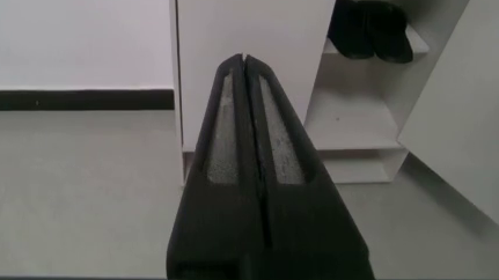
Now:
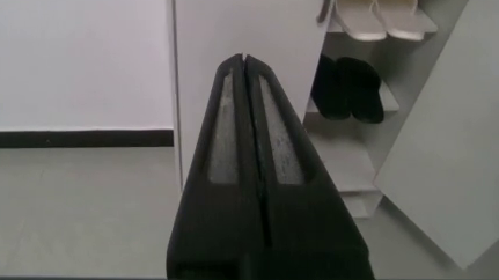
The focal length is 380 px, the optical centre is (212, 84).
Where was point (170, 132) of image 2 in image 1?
[171, 92]
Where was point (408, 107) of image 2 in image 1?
[439, 47]
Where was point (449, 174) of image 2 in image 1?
[492, 116]
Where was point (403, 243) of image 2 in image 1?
[429, 210]
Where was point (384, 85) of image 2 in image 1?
[410, 28]
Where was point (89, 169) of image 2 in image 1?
[82, 132]
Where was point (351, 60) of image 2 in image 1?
[373, 3]
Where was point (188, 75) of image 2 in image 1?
out of view
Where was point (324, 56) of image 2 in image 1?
out of view
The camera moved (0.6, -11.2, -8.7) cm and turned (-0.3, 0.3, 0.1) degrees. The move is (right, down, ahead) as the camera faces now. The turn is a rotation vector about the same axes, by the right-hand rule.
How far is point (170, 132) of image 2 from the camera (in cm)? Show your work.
Match in image 1: (171, 92)
Lens distortion: small
Without the rotation = (171, 92) rotated by (0.3, -0.3, -0.1) degrees = (169, 90)
Parallax in y = 90 - 132 = -42 px
Pixels from centre = 90 - 84 = 6 px
Depth = (focal length × move down - pixels from centre × move ahead) / parallax = (380 × (-11.2) - 6 × (-8.7)) / (-42) = (-4256 - (-52.2)) / (-42) = -4203.8 / (-42) = 100.1 cm
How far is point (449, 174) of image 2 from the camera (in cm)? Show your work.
Match in image 1: (492, 116)
Lens distortion: small
Without the rotation = (492, 116) rotated by (0.3, -0.3, -0.1) degrees = (489, 113)
Parallax in y = 113 - 174 = -61 px
Pixels from centre = 113 - 84 = 29 px
Depth = (focal length × move down - pixels from centre × move ahead) / parallax = (380 × (-11.2) - 29 × (-8.7)) / (-61) = (-4256 - (-252.3)) / (-61) = -4003.7 / (-61) = 65.6 cm
